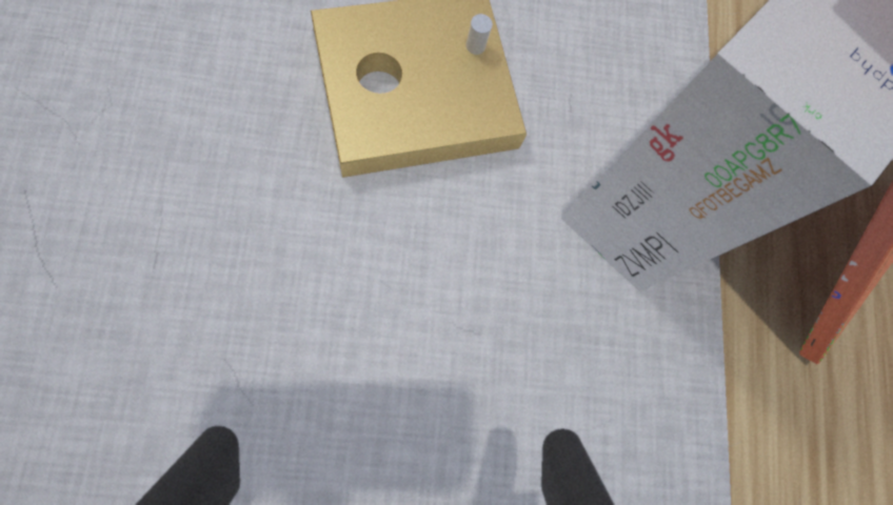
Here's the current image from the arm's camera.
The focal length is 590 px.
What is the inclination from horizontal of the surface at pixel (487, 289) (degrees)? 0
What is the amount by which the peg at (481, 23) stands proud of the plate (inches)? 0.5
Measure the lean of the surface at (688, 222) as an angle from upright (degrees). 0
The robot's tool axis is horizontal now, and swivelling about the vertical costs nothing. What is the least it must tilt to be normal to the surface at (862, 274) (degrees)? 0
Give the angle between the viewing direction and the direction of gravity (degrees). 16
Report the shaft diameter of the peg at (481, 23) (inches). 0.3
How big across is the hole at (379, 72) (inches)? 0.6
